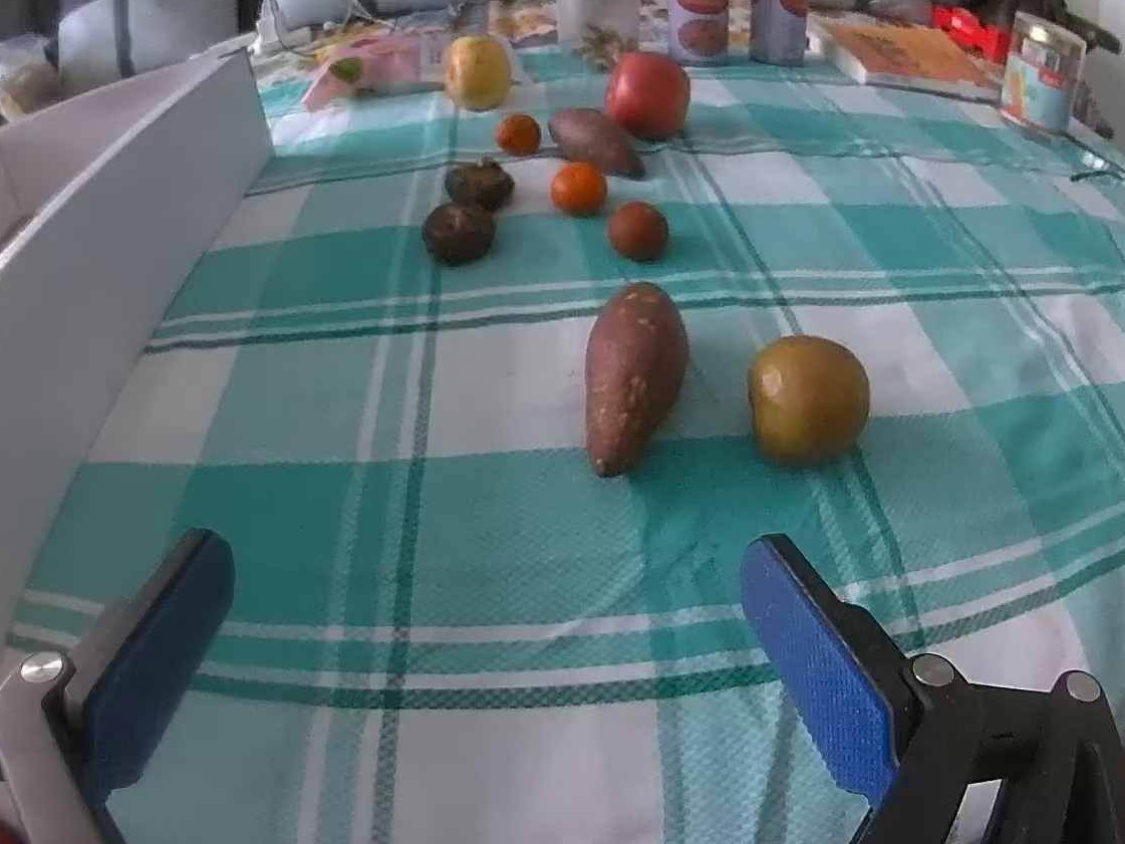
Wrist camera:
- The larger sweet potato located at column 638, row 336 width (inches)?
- 1.4 inches
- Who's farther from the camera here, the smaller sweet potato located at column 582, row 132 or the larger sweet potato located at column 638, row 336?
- the smaller sweet potato
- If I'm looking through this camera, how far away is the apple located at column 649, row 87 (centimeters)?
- 38.7 centimeters
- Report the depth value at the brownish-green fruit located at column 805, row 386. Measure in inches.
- 7.4 inches
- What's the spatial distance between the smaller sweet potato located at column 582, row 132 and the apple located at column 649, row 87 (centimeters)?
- 6.4 centimeters
